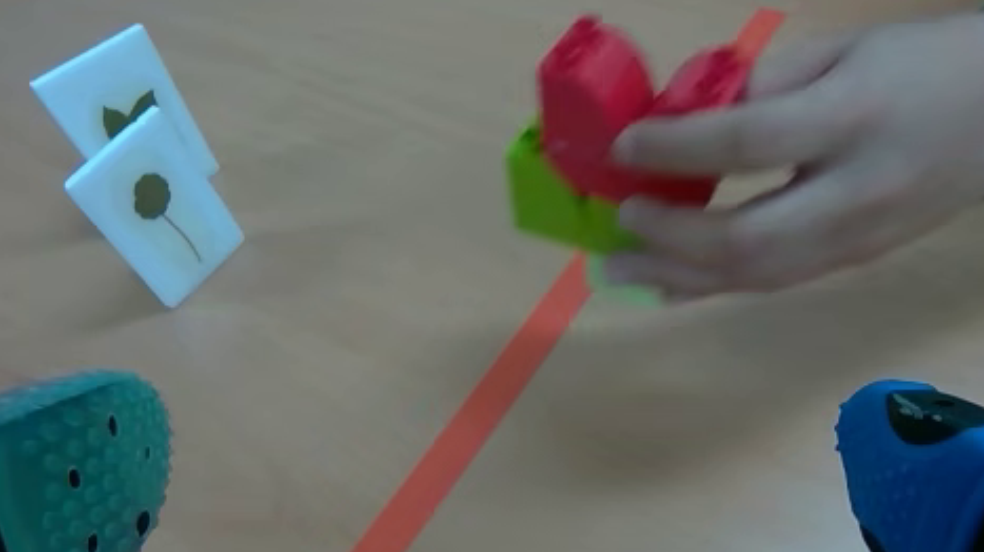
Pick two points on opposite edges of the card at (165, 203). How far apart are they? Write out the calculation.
Actual size ≈ 5.7 cm
Edge pixels: (116, 246), (200, 173)
Size in pixels = √((200 − 116)² + (246 − 173)²) = 111 px
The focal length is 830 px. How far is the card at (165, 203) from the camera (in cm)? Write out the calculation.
Distance = focal length × actual size ÷ size in pixels = 830 × 5.7 ÷ 111 = 42.6 cm
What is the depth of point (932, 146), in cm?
26.7
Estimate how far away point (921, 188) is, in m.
0.273
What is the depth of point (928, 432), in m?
0.092
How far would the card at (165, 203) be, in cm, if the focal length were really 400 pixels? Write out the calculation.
Distance = focal length × actual size ÷ size in pixels = 400 × 5.7 ÷ 111 = 20.5 cm
